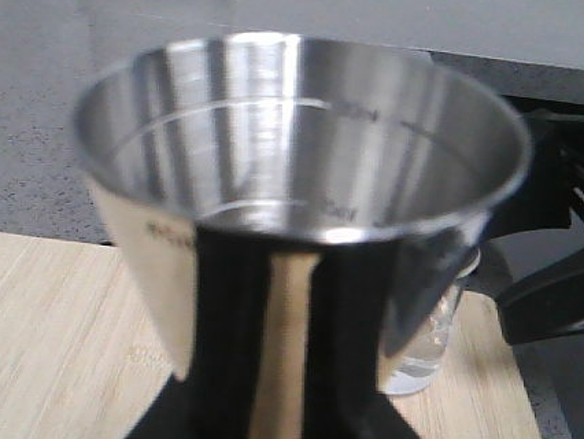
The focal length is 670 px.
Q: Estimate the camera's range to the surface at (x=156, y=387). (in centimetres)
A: Around 25.4 cm
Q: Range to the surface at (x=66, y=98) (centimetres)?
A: Around 51.9 cm
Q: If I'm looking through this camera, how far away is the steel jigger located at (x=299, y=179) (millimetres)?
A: Around 101 mm
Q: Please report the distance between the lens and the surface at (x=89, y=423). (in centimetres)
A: Around 23.6 cm
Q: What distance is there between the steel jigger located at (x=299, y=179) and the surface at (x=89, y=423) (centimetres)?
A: Around 17.1 cm
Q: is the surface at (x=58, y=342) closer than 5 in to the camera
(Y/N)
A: N
